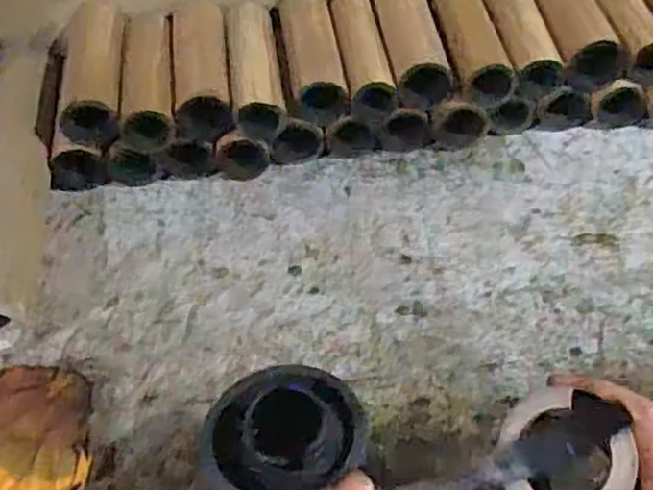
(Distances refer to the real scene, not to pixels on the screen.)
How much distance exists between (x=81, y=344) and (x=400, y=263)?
0.945ft

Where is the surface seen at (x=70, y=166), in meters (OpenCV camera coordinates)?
(-0.258, -0.079, 0.779)

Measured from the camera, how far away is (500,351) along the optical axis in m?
0.611

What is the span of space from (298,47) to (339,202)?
6.59 inches

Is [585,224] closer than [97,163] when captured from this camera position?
Yes

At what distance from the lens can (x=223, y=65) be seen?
759mm

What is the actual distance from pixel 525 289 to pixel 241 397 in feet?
0.962

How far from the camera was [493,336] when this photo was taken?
0.621m

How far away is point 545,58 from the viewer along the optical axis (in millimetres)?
728

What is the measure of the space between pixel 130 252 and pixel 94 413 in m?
0.181

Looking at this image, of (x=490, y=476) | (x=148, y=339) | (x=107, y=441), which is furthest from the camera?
(x=148, y=339)

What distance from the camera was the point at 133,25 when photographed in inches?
32.56

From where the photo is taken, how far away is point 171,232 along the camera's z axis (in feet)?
2.449

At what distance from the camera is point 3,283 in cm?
63.5

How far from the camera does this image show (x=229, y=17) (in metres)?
0.822

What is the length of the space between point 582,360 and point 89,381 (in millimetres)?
396

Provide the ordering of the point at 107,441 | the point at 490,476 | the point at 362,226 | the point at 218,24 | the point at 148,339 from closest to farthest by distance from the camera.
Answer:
1. the point at 490,476
2. the point at 107,441
3. the point at 148,339
4. the point at 362,226
5. the point at 218,24

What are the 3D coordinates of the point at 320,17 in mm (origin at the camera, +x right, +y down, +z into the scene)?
(-7, -242, 809)

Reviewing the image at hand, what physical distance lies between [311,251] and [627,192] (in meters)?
0.304

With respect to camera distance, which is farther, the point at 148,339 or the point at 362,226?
the point at 362,226

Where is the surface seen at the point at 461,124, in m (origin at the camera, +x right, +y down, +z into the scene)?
(0.138, -0.123, 0.773)

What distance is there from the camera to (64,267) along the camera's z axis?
0.725 metres

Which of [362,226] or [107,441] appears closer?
[107,441]
